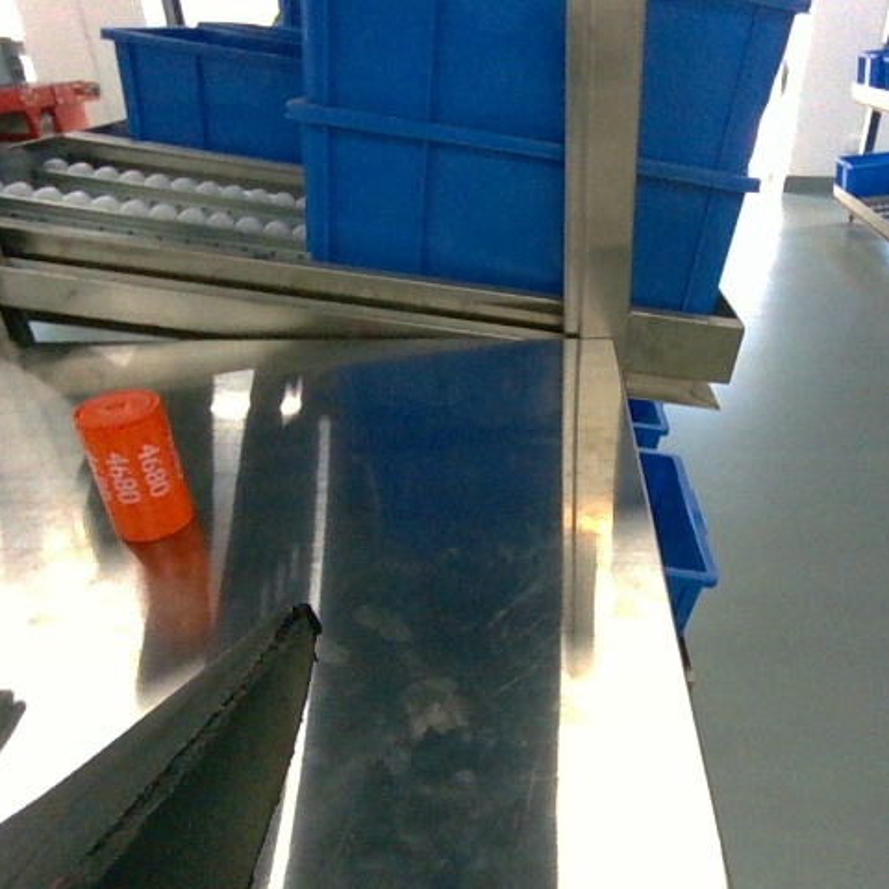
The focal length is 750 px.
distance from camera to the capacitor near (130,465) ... 16.9 in
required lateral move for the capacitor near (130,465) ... left
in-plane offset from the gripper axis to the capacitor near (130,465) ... left 9.9 in; down 5.8 in
